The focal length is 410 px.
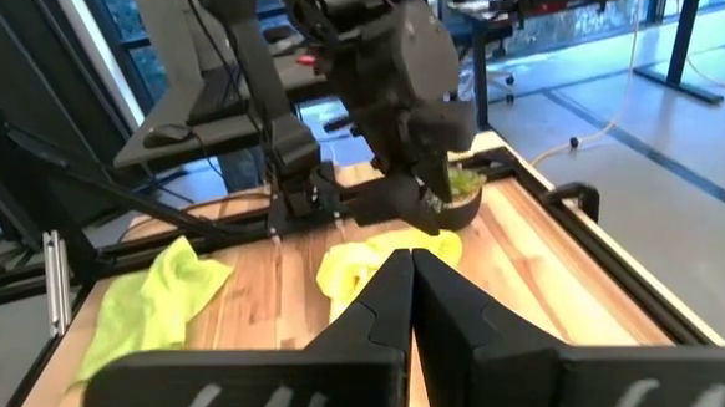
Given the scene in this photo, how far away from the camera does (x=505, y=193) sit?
66.9cm

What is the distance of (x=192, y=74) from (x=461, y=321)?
1.37 metres

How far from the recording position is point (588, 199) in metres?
0.59

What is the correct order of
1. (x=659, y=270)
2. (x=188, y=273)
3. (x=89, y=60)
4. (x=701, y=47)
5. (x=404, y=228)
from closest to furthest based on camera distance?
(x=188, y=273), (x=404, y=228), (x=659, y=270), (x=89, y=60), (x=701, y=47)

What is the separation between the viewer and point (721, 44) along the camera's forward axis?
330.5 centimetres

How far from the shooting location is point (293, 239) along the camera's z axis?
2.214ft

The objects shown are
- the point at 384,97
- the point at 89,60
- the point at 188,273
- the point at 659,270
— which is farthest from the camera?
the point at 89,60

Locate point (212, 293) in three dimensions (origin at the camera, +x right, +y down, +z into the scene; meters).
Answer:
(-0.216, 0.129, 0.589)

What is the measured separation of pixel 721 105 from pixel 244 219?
3209mm

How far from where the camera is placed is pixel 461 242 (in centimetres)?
59.0

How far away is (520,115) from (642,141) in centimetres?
84.7

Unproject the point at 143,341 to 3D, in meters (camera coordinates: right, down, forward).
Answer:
(-0.268, 0.170, 0.501)

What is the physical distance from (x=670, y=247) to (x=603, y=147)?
0.92 m

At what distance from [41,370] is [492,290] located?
593 mm

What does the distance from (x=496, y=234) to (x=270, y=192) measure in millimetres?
431

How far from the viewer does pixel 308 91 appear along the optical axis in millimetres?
949

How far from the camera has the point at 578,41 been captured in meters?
3.67

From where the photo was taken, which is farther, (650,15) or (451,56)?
(650,15)

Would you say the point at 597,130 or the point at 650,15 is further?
the point at 650,15

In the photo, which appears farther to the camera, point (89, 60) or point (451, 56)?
point (89, 60)

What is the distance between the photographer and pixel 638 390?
35mm

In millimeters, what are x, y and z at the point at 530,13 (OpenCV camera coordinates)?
(894, -1018, 2091)

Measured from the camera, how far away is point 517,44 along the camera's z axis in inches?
141.90
